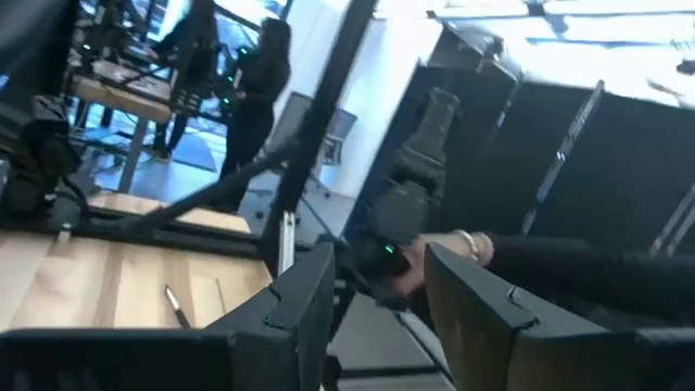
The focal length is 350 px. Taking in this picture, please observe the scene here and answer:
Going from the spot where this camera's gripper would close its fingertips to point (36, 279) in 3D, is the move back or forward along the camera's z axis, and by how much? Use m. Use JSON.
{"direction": "forward", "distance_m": 0.301}

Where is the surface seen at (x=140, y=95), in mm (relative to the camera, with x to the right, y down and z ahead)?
(-1001, -497, 1669)

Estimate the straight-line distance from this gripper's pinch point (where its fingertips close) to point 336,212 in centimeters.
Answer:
346.5

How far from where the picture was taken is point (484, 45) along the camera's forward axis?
3968 millimetres

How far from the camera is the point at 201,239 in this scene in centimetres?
61.7

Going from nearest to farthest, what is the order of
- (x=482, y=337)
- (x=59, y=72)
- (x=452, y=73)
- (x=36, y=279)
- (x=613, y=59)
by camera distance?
1. (x=482, y=337)
2. (x=36, y=279)
3. (x=59, y=72)
4. (x=452, y=73)
5. (x=613, y=59)

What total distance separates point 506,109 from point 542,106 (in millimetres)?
216

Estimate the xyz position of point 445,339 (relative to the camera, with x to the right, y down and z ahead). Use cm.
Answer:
(2.4, 3.6, 8.9)

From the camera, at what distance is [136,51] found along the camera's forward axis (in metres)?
2.120

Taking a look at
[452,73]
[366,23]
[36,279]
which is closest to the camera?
[36,279]

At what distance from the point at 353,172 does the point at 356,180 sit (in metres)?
0.112

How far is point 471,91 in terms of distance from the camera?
7.419 feet

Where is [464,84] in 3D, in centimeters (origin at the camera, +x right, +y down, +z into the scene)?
(76.4, -76.6, 234.1)

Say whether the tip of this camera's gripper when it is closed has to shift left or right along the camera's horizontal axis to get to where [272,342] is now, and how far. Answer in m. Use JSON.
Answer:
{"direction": "left", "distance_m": 0.021}

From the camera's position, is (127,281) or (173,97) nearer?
(127,281)

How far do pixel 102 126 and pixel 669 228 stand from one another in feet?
13.175

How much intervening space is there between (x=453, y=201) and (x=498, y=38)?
263.8 cm

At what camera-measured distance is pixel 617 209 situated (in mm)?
1498

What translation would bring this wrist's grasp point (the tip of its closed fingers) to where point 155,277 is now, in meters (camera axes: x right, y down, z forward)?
(-0.289, 0.094, 0.392)

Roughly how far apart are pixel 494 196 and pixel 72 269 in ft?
6.292

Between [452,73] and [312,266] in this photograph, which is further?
[452,73]

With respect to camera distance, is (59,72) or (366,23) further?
(366,23)

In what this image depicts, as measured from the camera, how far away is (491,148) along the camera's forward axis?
2.045 m

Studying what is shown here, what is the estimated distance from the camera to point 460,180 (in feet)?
7.186

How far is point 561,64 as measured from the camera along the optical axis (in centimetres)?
341.7

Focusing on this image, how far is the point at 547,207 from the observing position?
1716mm

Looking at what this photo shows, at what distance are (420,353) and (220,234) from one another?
1.814 m
